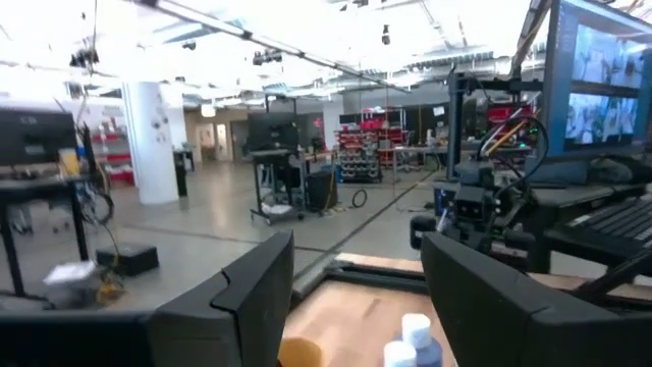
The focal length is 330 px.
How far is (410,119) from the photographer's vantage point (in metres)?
6.20

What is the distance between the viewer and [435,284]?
0.313 feet

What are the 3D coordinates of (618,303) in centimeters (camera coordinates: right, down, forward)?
(53.7, 21.6, 60.5)

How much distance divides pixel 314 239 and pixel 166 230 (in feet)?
6.86

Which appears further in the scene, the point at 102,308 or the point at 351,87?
the point at 351,87

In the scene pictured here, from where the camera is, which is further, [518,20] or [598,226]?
[518,20]

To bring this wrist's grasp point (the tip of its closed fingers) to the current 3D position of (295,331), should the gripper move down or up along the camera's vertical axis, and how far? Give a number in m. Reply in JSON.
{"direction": "down", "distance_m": 0.250}

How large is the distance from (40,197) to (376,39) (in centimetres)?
519.2

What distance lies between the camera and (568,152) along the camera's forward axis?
0.91 m

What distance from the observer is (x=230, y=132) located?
621.8cm

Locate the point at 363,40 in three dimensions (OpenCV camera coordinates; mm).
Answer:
(597, -2550, 5735)

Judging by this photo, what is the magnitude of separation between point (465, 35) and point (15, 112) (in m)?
6.15

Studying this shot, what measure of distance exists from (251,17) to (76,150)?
9.584ft

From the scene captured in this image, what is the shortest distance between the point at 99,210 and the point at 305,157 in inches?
100.02

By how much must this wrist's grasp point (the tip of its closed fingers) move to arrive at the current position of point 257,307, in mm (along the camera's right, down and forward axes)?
(-25, 7, -39)

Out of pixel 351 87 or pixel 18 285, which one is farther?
pixel 351 87

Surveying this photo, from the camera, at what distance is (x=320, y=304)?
2.307 ft

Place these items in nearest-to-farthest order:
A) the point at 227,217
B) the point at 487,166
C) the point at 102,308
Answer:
the point at 487,166 < the point at 102,308 < the point at 227,217

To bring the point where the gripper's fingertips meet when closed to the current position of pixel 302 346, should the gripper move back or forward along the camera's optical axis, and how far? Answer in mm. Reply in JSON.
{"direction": "forward", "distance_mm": 300}

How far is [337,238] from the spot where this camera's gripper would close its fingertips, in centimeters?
359.4

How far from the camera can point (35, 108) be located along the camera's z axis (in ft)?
8.01

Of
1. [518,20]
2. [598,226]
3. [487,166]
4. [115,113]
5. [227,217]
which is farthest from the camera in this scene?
[115,113]

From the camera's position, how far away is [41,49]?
15.883 feet

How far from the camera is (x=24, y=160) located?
93.07 inches

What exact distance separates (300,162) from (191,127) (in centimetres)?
274.5

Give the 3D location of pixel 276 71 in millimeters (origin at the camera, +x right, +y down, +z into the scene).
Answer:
(-936, -2050, 5891)

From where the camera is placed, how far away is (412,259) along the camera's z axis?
9.848 feet
